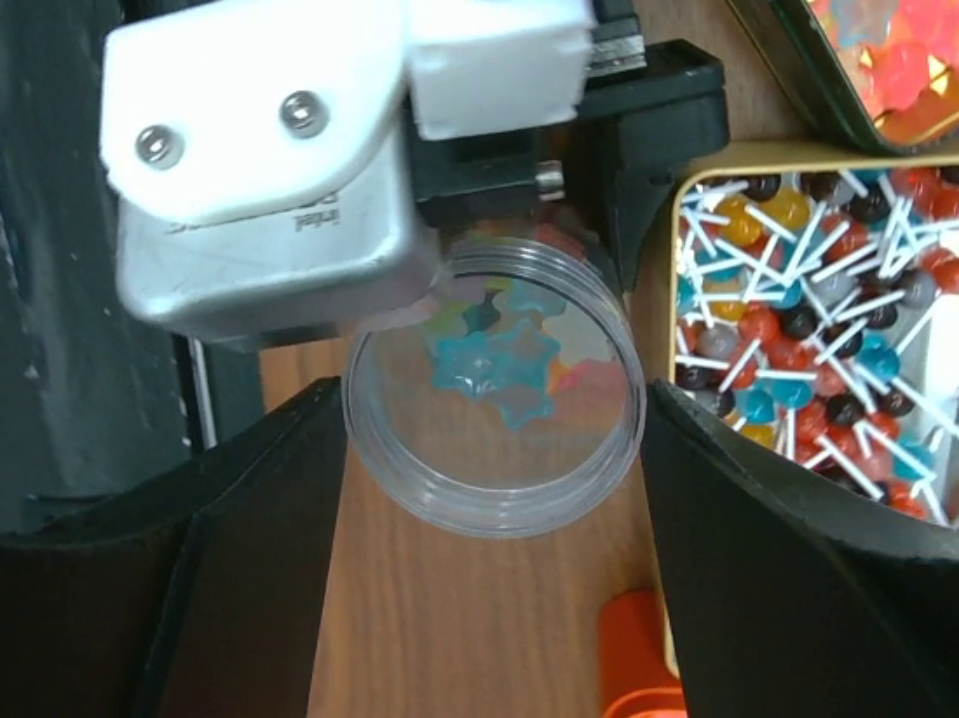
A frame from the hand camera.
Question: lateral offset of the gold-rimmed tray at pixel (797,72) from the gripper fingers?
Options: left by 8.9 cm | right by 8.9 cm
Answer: right by 8.9 cm

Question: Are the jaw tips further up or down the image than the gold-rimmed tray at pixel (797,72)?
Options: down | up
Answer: down

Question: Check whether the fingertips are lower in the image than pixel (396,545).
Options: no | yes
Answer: no

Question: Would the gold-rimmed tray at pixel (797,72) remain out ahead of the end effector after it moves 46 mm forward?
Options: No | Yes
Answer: Yes

